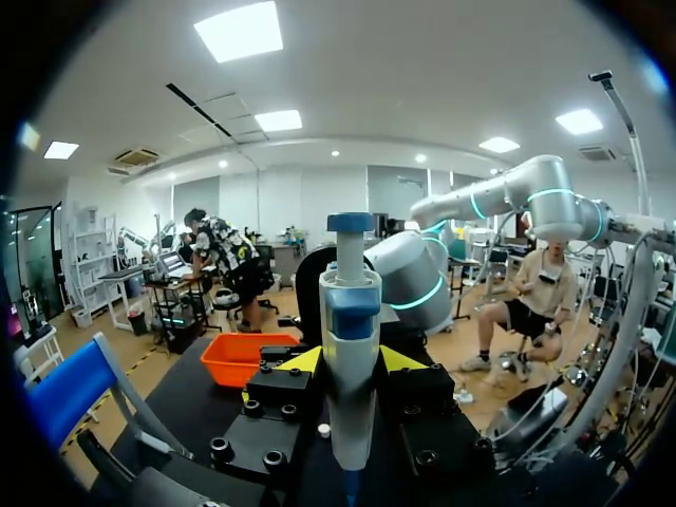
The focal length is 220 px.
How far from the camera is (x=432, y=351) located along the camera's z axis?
1.84 metres

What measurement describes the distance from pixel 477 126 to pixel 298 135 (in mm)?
2904

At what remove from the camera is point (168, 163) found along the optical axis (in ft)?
9.81

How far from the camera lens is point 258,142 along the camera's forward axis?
127.74 inches

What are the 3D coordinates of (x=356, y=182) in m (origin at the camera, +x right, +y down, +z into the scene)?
(0.206, -1.954, 5.156)

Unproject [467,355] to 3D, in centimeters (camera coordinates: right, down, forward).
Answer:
(108.1, 83.4, 170.4)

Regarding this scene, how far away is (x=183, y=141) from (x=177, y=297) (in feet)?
7.88

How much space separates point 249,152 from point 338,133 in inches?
65.40

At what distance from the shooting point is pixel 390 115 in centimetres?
260.4

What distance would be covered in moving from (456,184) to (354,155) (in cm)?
316.1

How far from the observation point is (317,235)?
5211 mm

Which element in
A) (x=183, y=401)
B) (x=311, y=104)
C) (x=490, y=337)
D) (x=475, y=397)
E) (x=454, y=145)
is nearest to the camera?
(x=183, y=401)

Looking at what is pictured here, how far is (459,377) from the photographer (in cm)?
142.2

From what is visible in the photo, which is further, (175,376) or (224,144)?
(224,144)

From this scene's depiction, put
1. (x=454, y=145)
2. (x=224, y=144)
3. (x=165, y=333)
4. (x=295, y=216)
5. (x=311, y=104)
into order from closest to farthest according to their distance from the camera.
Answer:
(x=165, y=333)
(x=311, y=104)
(x=224, y=144)
(x=454, y=145)
(x=295, y=216)

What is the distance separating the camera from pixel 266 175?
4.84m

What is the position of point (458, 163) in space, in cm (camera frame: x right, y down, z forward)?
(256.3, -231.7, 436.1)

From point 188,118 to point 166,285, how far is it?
2.10 m

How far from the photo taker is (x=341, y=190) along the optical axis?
5.13 meters

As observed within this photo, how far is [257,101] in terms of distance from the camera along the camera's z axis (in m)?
1.96

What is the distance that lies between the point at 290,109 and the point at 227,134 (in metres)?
1.21

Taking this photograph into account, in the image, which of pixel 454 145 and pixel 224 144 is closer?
pixel 224 144

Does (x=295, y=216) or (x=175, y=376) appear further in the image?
(x=295, y=216)
